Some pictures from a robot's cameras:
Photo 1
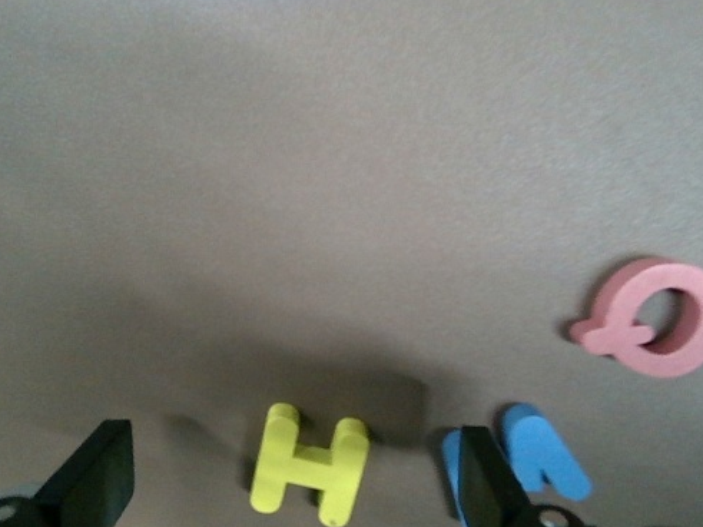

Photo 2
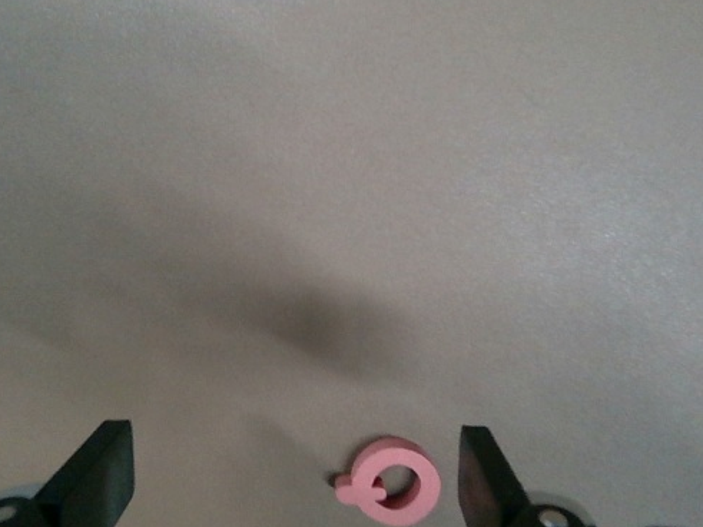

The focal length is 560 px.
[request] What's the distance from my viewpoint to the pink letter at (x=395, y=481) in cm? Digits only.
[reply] 21.9
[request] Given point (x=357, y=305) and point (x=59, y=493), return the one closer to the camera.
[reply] point (x=59, y=493)
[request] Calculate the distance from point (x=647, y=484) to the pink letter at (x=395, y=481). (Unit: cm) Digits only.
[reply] 9.8
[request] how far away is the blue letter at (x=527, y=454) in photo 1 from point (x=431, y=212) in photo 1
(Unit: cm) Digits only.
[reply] 7.5
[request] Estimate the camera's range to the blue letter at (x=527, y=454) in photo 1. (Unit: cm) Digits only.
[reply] 16.1
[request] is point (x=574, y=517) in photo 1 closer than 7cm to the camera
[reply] No
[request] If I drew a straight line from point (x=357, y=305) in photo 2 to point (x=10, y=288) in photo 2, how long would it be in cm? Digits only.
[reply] 12.7
